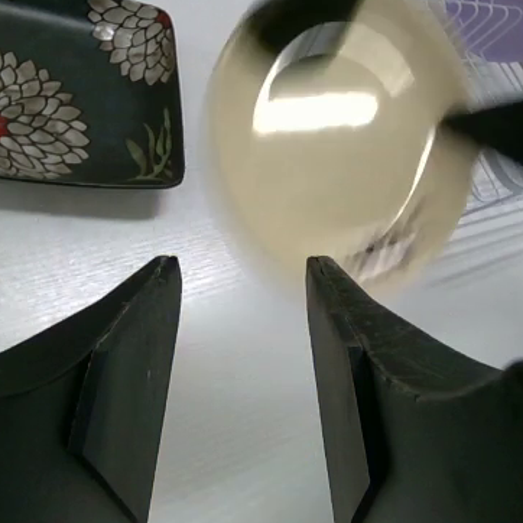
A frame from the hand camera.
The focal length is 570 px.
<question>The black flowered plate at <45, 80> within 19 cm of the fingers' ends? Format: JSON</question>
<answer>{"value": false}</answer>
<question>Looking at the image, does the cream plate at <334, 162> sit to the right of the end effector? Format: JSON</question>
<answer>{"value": true}</answer>
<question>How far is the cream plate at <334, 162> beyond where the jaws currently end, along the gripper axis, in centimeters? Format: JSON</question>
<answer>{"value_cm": 9.7}</answer>
